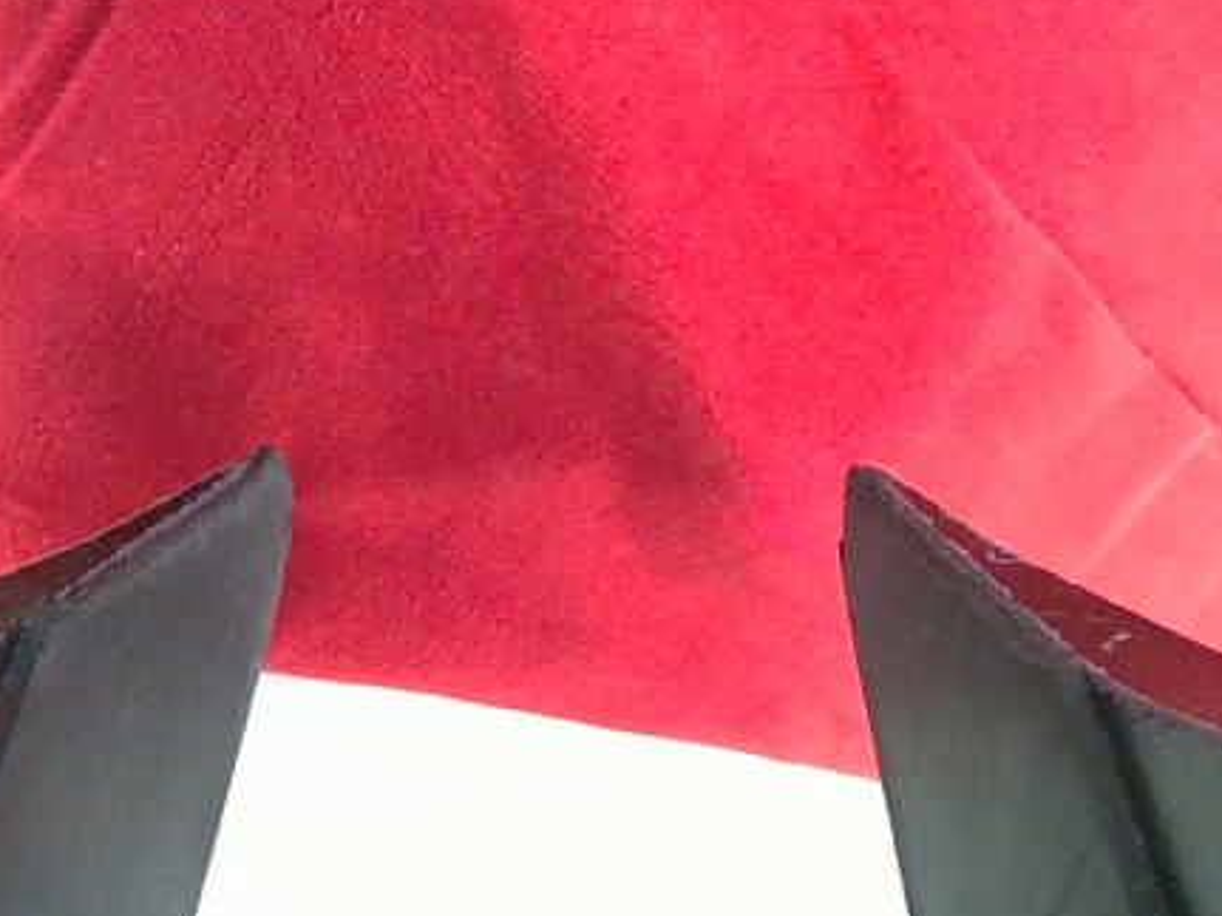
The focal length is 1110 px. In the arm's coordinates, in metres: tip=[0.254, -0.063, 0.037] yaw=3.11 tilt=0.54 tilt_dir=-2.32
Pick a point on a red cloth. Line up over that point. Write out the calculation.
Red cloth: pixel (639, 92)
Where the gripper would land: (507, 394)
Offset right in the picture ≈ 0.020 m
Offset up in the picture ≈ 0.046 m
Picture right, in the arm's axes = (cos(yaw), sin(yaw)) = (cos(3.11), sin(3.11)) = (-1.000, 0.032)
Picture up, in the arm's axes = (-sin(yaw), cos(yaw)) = (-0.032, -1.000)
Move = offset right * picture right + offset up * picture up = 0.020 * (-1.000, 0.032) + 0.046 * (-0.032, -1.000) = (-0.021, -0.045) m
Target = tip + move = (0.254, -0.063) + (-0.021, -0.045) = (0.233, -0.108) m
Distance to move = sqrt((-0.021)^2 + (-0.045)^2) = 0.050 m
Lined up before moving (within 0.02 m)? 0.050 >= 0.02, so no
